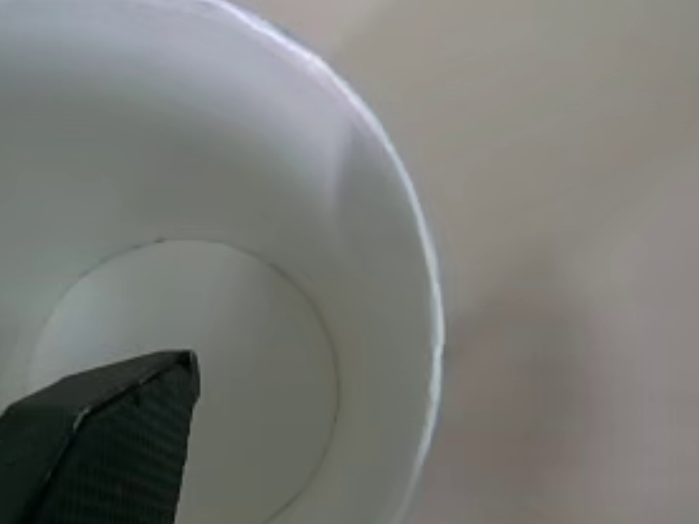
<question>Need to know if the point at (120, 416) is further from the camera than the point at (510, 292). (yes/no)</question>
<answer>No</answer>
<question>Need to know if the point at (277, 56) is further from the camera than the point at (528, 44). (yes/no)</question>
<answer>No</answer>
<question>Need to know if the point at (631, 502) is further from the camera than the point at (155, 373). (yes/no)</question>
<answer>Yes</answer>
